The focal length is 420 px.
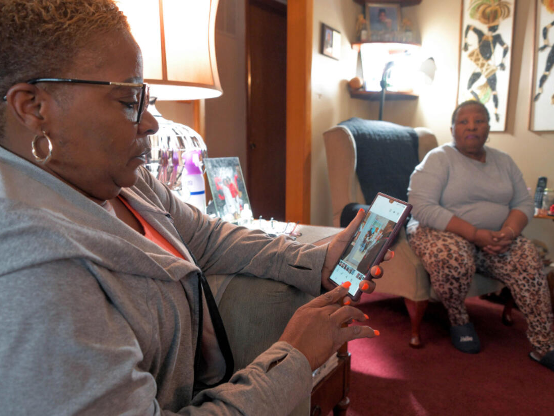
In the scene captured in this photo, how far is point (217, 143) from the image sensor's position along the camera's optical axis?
9.98 ft

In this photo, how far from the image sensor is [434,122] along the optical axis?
316cm

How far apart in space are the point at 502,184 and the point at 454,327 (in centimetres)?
73

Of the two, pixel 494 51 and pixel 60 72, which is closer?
pixel 60 72

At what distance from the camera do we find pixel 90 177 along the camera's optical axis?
569mm

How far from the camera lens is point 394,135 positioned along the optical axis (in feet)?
8.76

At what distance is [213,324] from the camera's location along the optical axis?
78cm

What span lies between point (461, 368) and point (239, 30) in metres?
2.62

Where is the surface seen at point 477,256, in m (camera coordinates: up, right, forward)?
(-0.24, 0.96, 2.01)

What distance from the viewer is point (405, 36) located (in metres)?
3.03

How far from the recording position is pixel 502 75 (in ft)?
9.15

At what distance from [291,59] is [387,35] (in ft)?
3.11

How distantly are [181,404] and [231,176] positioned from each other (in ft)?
3.03

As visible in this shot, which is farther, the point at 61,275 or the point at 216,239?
the point at 216,239

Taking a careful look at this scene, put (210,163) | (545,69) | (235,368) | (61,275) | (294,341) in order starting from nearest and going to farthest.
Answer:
(61,275) < (294,341) < (235,368) < (210,163) < (545,69)

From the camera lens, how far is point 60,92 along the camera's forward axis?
0.52 meters

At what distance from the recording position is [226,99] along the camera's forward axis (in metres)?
3.10

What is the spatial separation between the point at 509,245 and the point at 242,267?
1.49 metres

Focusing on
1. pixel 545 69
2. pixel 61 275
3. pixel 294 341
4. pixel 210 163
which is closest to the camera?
pixel 61 275

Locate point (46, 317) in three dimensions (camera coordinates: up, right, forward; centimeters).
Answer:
(-11, -22, 41)

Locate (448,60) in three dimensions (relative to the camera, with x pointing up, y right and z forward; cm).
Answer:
(107, 125, 304)

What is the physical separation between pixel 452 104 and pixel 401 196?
1006 millimetres

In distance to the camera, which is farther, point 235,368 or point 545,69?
point 545,69
